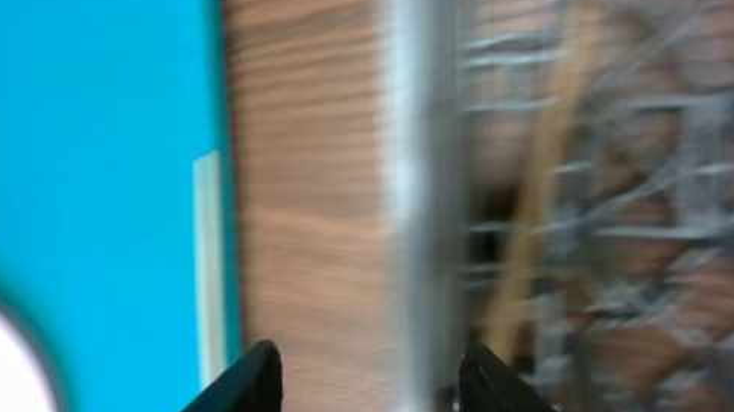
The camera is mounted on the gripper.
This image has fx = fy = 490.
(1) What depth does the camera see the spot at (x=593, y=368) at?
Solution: about 0.227 meters
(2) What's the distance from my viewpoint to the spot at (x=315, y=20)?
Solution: about 0.240 meters
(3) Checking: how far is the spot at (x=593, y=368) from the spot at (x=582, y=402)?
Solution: about 0.017 meters
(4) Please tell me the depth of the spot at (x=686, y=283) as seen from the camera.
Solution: about 0.207 meters
